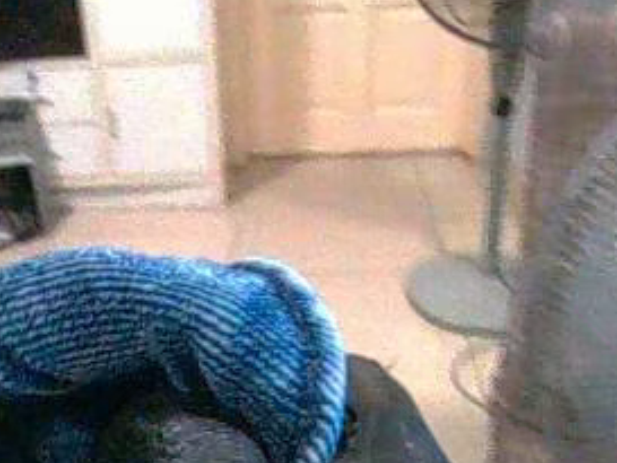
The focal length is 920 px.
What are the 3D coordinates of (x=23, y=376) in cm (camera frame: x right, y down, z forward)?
(-2.7, 1.4, 8.5)

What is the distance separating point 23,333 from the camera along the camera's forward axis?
0.275 ft

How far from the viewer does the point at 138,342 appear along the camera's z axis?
3.15 inches

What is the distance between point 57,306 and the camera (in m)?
0.08

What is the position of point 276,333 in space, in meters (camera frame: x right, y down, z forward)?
(-0.003, 0.009, 0.079)

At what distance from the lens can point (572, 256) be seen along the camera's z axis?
2.724ft

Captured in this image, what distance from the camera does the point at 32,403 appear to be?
0.09m

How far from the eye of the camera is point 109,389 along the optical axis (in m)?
0.08

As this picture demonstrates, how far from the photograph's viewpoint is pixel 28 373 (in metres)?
0.09

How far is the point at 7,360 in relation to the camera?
0.09 metres

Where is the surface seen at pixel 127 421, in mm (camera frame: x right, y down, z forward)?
(-16, 17, 80)

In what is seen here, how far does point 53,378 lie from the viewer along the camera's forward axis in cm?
8.4
